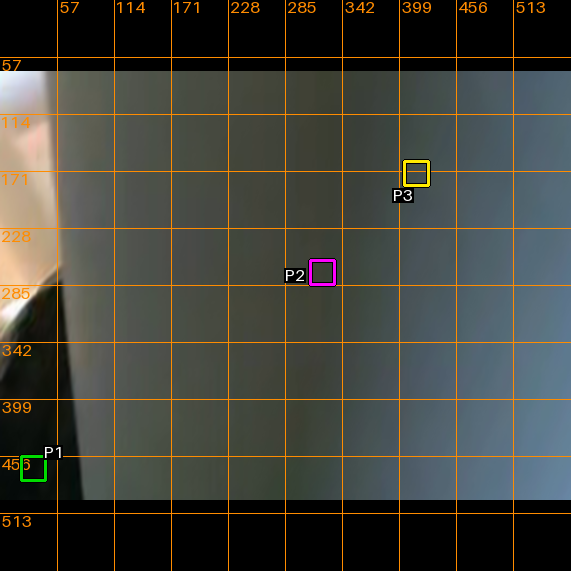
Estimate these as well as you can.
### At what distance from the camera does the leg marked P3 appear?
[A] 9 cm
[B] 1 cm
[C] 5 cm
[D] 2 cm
[C]

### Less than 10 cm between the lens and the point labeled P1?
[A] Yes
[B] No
[A]

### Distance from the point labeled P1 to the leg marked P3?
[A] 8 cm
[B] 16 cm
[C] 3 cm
[C]

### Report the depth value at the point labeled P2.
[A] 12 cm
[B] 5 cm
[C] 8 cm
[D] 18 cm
[B]

